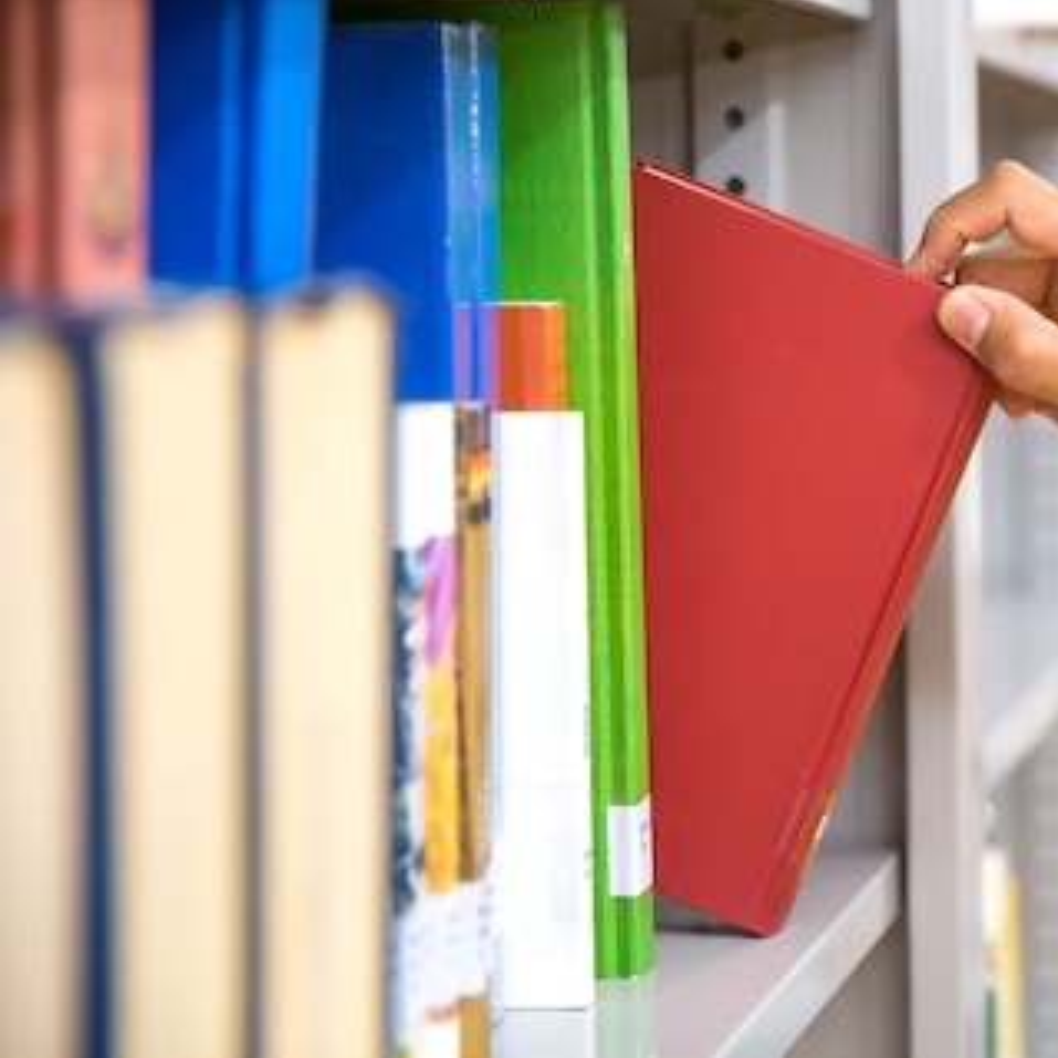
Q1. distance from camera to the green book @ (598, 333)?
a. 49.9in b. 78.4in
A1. a

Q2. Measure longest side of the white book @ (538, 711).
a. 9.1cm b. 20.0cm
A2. b

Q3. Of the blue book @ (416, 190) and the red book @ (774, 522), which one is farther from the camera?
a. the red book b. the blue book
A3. a

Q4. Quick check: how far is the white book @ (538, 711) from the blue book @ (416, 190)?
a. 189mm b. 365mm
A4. a

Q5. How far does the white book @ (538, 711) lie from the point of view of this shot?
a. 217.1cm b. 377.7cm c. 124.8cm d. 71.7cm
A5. c

